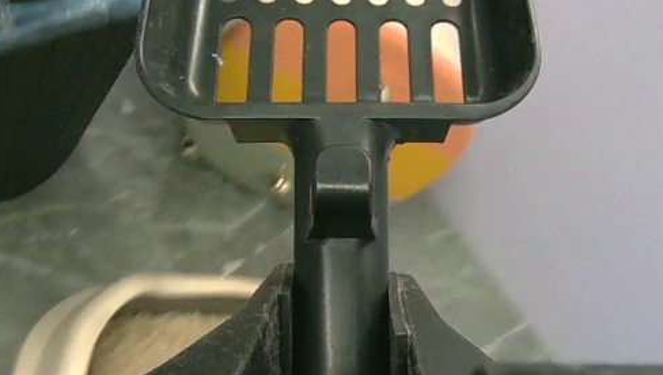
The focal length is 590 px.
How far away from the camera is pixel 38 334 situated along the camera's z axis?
0.411m

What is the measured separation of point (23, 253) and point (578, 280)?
55.9 cm

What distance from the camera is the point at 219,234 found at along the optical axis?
55.9 cm

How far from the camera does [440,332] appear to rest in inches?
3.95

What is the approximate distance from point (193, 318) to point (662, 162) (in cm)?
45.5

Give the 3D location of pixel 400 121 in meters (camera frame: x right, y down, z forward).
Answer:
(0.017, -0.016, 0.141)

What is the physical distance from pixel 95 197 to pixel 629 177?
50.4cm

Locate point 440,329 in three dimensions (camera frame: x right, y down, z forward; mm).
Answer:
(19, 25, 101)

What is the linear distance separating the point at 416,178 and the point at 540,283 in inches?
10.66

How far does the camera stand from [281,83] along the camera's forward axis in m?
0.173

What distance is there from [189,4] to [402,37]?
2.46 inches

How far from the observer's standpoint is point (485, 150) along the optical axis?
666 millimetres

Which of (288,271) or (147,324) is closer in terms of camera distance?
(288,271)

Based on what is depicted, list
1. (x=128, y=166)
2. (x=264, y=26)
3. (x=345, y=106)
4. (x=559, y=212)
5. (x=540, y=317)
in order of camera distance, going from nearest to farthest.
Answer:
(x=345, y=106), (x=264, y=26), (x=128, y=166), (x=559, y=212), (x=540, y=317)

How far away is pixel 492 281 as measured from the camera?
0.724 meters

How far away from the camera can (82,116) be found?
416 millimetres

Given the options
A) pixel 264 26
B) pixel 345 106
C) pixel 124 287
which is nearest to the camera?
pixel 345 106

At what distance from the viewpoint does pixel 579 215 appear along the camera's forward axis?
626 mm

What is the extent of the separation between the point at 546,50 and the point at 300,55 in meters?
0.468

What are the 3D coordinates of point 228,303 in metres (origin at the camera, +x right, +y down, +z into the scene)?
(-0.078, 0.090, 0.457)

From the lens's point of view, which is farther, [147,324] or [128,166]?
[128,166]

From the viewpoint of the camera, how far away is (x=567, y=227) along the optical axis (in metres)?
0.641

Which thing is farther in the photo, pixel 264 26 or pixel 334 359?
pixel 264 26
